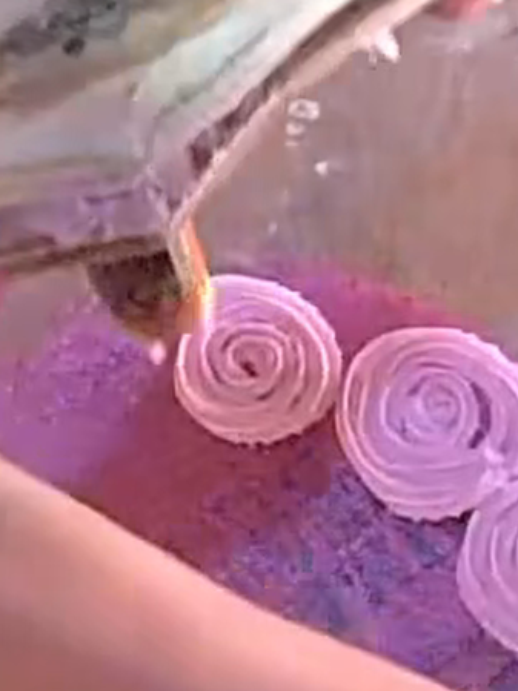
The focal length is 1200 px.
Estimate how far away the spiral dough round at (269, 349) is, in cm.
47.9
